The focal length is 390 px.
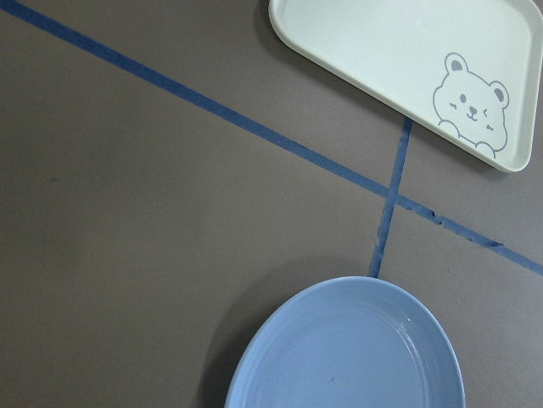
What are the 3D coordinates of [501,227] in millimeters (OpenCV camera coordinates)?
(233, 21, 400)

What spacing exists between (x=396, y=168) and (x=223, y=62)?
0.582 feet

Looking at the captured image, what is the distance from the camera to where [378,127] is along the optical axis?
0.358 m

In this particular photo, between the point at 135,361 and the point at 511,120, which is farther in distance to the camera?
the point at 511,120

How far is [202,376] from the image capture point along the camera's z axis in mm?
267

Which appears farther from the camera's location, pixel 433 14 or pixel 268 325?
pixel 433 14

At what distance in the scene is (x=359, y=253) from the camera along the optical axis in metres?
0.331

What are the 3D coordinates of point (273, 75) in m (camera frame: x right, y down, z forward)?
(0.001, -0.107, 0.324)

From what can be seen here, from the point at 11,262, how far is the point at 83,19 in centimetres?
16.9

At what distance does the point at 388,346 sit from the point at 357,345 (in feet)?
0.096

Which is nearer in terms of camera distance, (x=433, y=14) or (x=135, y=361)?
(x=135, y=361)

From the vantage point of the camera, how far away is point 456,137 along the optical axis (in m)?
0.376

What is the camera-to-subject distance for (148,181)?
0.273 m

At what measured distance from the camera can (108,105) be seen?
10.64 inches

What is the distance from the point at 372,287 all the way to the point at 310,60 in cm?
19.6

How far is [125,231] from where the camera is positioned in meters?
0.262

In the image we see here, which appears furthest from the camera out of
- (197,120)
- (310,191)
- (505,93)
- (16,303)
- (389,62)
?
(505,93)

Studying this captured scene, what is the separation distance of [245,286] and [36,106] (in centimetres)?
18.3

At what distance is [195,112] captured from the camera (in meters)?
0.294

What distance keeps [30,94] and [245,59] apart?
0.510 ft

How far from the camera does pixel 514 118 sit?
1.406ft

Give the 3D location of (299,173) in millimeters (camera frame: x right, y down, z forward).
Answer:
(23, -26, 320)

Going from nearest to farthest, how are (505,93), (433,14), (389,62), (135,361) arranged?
(135,361), (389,62), (433,14), (505,93)
